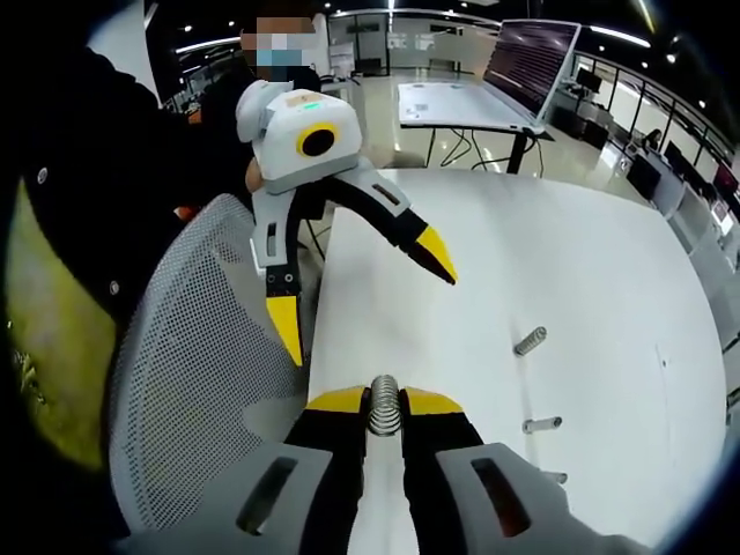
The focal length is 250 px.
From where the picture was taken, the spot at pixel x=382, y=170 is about 19.0 inches away.
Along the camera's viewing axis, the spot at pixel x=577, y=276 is 11.9 inches out.
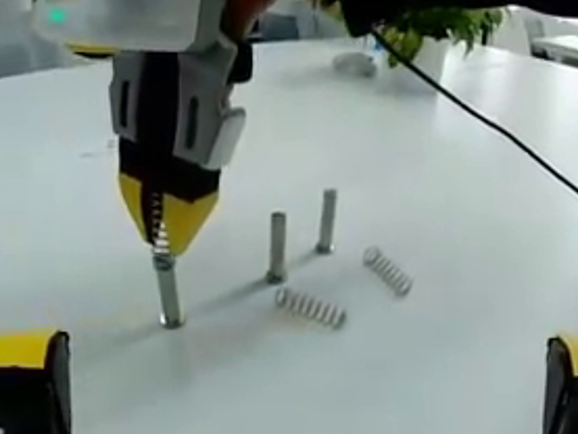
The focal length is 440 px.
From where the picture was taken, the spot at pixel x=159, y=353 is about 10.9 inches away.
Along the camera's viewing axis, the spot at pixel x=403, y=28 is 31.9 inches out.
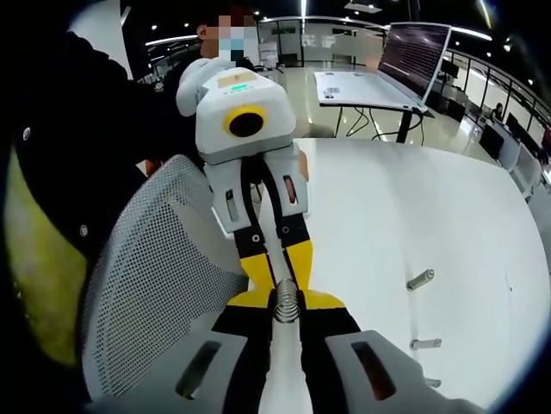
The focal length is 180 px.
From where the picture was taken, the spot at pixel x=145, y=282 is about 5.8 inches away.
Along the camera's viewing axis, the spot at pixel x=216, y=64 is 3.8 inches out.
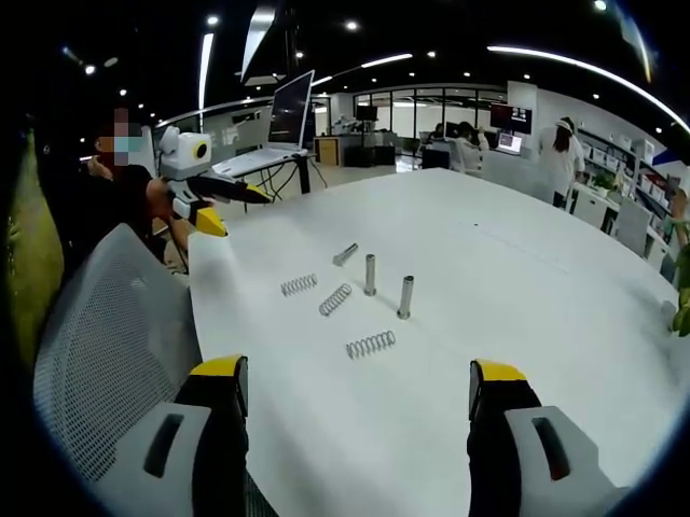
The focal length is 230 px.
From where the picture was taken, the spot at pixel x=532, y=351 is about 8.0 inches away.
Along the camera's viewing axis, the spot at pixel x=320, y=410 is 7.0 inches out.
